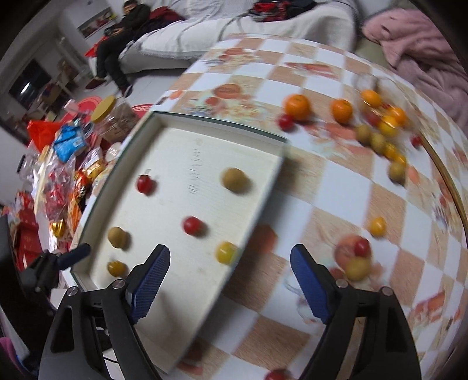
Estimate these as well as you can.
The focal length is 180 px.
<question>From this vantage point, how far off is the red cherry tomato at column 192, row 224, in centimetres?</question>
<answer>roughly 17.9 cm</answer>
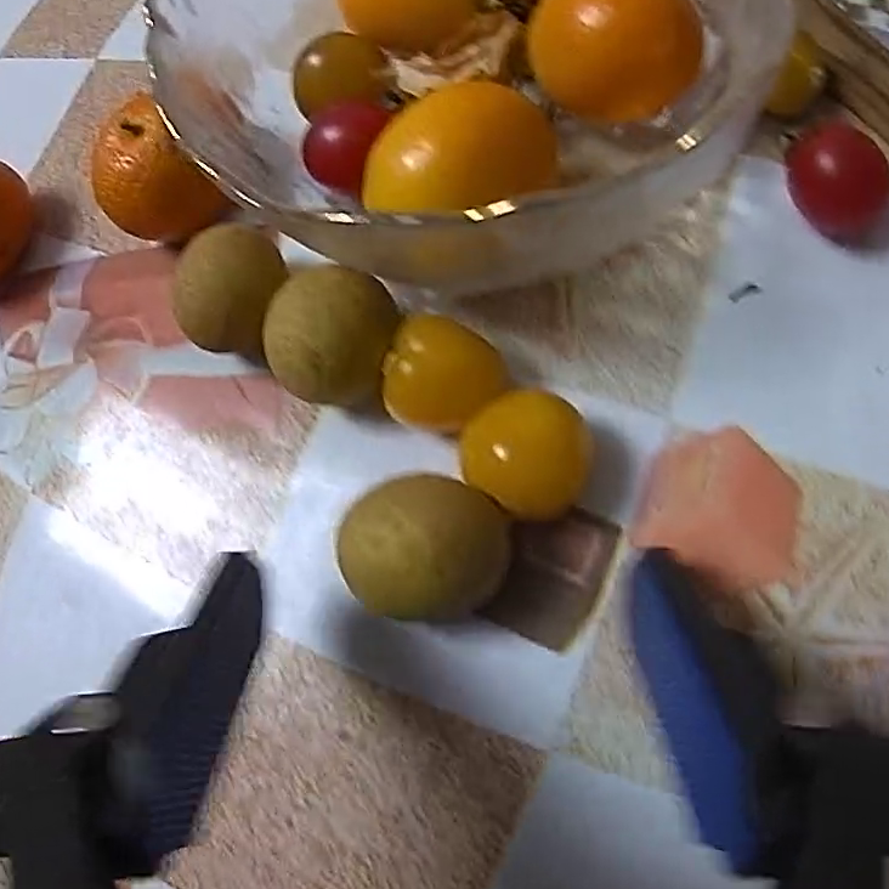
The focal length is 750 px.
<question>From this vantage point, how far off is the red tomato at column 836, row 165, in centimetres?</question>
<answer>roughly 12.4 cm</answer>
